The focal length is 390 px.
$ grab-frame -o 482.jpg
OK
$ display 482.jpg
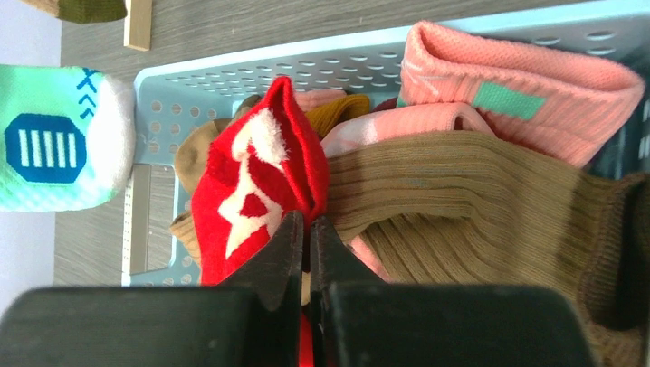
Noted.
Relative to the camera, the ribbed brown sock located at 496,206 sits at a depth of fourteen centimetres.
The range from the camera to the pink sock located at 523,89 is thirteen centimetres.
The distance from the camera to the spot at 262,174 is sixteen centimetres.
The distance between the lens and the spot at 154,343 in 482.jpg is three centimetres.
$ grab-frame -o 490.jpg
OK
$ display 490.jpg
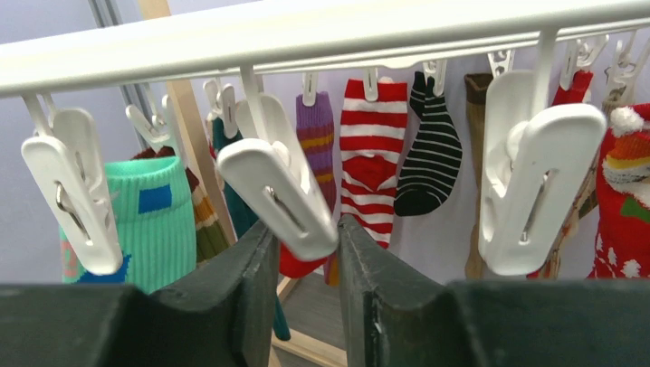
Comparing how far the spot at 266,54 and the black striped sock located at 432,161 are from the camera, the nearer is the spot at 266,54.
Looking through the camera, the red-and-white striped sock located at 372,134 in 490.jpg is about forty-six centimetres away.
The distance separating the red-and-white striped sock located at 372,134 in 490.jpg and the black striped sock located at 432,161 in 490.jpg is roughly eight centimetres.
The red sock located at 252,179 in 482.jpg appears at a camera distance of sixteen centimetres.
